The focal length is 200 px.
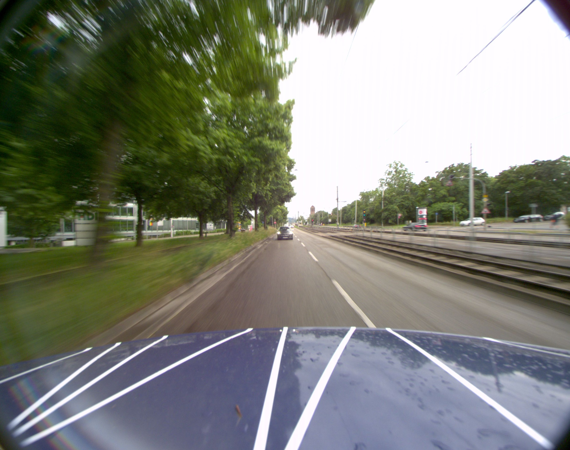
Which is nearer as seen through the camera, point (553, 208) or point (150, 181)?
point (150, 181)

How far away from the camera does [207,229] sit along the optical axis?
63.6 metres

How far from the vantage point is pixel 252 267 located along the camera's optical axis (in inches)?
317

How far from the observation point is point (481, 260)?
7690mm

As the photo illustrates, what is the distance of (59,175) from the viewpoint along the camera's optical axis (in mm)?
8703

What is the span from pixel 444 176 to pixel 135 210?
88323 millimetres

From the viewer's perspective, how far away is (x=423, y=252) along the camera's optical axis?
10070mm

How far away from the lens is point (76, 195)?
42.2 ft

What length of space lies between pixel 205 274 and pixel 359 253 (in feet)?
24.9

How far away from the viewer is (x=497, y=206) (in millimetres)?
48448

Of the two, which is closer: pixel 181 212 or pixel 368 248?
pixel 368 248

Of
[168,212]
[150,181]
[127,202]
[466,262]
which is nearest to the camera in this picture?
[466,262]

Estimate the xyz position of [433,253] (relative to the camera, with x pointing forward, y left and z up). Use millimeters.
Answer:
(9360, -6878, -1247)

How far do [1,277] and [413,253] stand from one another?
1592 centimetres

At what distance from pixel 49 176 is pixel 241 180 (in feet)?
29.7

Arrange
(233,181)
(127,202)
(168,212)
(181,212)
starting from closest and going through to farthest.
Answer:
(233,181), (127,202), (181,212), (168,212)

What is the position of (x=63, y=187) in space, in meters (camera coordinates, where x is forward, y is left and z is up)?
(11.53, 12.84, 2.26)

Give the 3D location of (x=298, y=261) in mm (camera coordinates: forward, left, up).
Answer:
(8672, -532, -1465)

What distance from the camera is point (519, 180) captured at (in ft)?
148

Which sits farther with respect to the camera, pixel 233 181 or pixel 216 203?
pixel 216 203

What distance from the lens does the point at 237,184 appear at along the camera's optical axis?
43.8ft

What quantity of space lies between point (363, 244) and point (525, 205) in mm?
56809

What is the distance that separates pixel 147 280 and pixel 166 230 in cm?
6641
